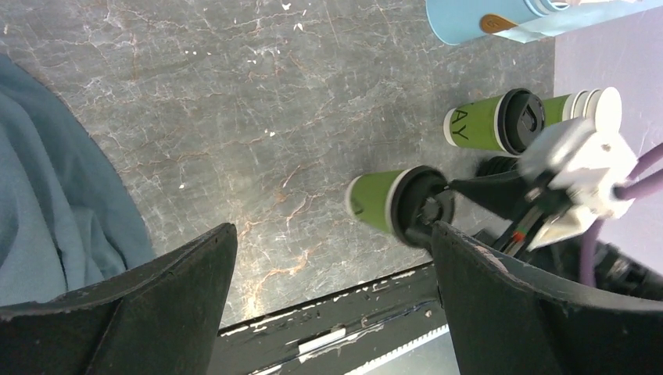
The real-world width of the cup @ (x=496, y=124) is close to 0.075 meters.
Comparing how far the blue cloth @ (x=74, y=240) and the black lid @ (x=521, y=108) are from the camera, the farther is the black lid.
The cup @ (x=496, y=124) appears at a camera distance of 0.443 meters.
